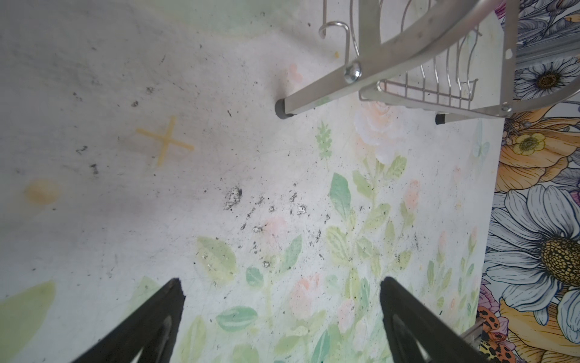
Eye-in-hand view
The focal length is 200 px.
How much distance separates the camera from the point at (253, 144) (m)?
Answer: 0.166m
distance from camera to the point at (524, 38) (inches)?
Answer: 22.3in
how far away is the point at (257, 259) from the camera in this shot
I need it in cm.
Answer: 17.5cm
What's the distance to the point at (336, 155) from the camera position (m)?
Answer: 0.220m
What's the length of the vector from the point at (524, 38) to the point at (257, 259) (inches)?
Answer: 35.5in
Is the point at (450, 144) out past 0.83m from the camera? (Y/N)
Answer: N
